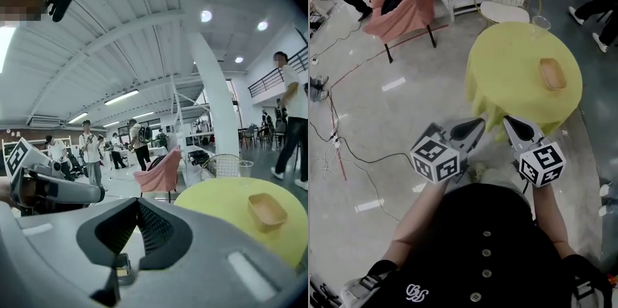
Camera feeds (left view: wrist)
Question: Estimate, in the real 3D scene, the distance from point (x=65, y=87) to point (x=113, y=129).
Answer: 3.49m

Question: Compare the depth of point (x=65, y=87) and point (x=59, y=135). Which is farther?
Answer: point (x=59, y=135)

Question: Depth to point (x=220, y=148), please.
Answer: 1.20m

Question: Which object, point (x=113, y=129) or point (x=73, y=86), has more distance to the camera?
Answer: point (x=113, y=129)

Question: Depth to point (x=198, y=115), please.
Answer: 1.97m

Question: Find the real distance, not the image one, between point (x=148, y=176) and point (x=73, y=86).
Answer: 3.01m

Question: Check whether the distance from the camera to point (x=148, y=176) is below 3m. Return a boolean.
Answer: true

